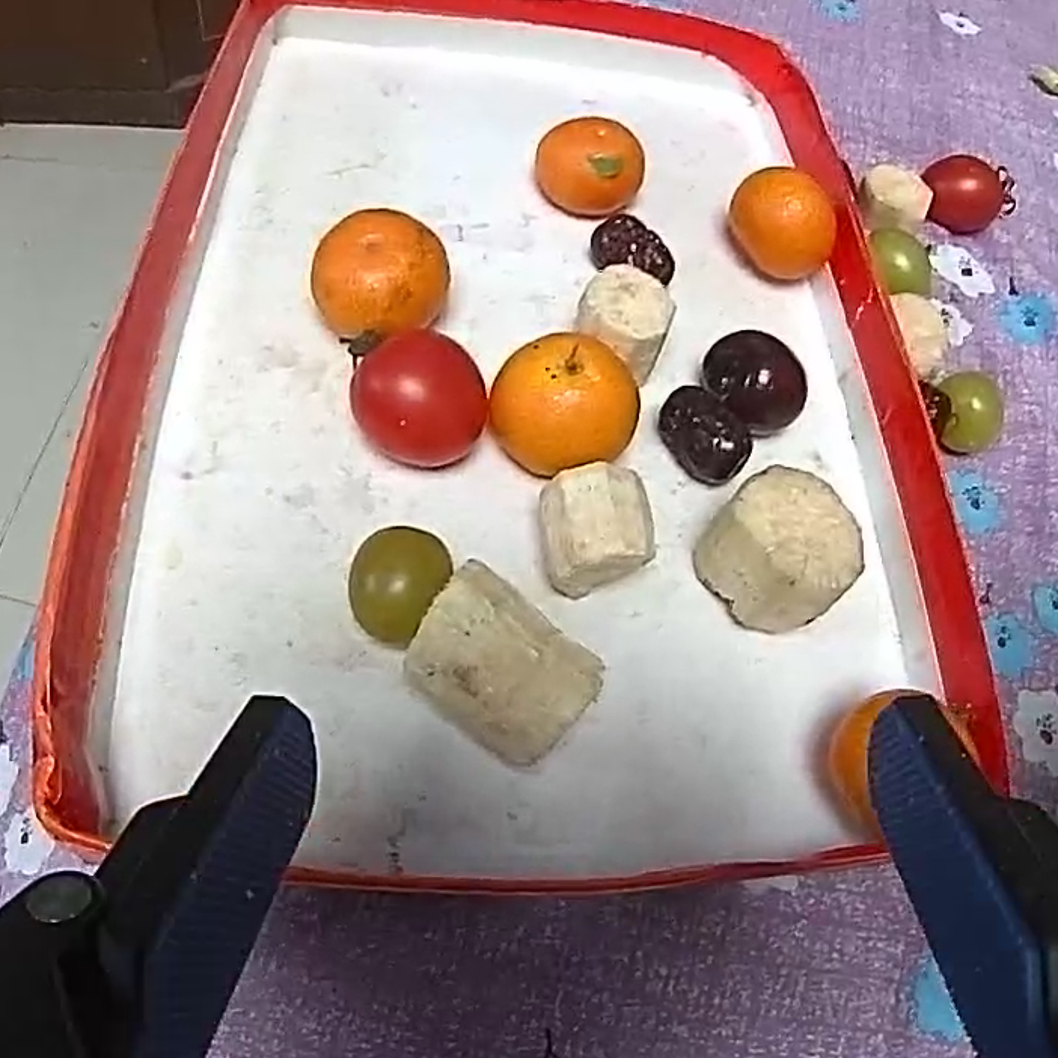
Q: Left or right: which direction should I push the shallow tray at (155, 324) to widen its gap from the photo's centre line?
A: Left
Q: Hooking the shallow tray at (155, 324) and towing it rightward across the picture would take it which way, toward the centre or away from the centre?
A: Toward the centre
